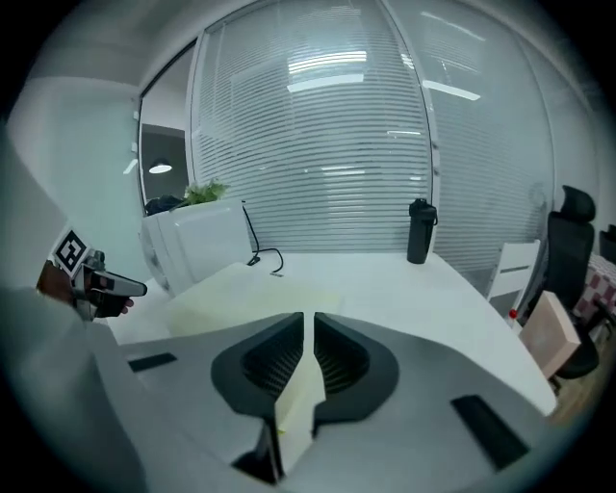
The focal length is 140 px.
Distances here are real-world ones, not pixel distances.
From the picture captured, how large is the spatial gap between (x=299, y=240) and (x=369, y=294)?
37.1cm

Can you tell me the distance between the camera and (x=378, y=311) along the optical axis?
27.8 centimetres

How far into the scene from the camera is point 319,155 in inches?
19.55

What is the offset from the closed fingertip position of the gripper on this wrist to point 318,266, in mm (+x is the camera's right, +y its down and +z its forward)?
(40, 26, 402)

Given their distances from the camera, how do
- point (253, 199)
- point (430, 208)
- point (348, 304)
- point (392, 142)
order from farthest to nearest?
point (253, 199) → point (392, 142) → point (430, 208) → point (348, 304)

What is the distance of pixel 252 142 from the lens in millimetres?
532

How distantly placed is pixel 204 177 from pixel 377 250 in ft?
2.99

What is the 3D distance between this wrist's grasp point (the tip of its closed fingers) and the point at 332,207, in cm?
49.3

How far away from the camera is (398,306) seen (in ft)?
0.92

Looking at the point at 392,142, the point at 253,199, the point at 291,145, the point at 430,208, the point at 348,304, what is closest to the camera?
the point at 348,304

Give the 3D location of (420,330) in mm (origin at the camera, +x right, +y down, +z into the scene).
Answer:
(209, 163, 210)

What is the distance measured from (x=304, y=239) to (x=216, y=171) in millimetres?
557

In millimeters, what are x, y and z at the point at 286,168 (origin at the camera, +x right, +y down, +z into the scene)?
(-89, -303, 540)

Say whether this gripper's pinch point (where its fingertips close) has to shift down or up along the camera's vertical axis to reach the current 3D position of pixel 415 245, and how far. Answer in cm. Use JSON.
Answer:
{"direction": "up", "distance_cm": 4.9}

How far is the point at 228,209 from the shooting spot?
42.5 centimetres

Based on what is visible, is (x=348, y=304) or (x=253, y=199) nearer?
(x=348, y=304)

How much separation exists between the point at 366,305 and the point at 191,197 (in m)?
0.65

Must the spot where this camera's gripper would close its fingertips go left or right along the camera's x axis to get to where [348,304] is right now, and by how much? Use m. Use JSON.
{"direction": "right", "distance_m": 0.098}

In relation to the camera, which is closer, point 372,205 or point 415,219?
point 415,219

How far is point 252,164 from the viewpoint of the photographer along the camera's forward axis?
1.846 feet

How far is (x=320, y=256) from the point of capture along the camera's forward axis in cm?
58.7

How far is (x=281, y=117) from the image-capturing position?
47.2 cm

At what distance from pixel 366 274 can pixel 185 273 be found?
1.663 ft

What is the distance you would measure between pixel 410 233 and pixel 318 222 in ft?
1.13

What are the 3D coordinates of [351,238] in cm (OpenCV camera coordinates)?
(17.1, -2.2, 56.6)

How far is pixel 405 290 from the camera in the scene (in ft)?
1.07
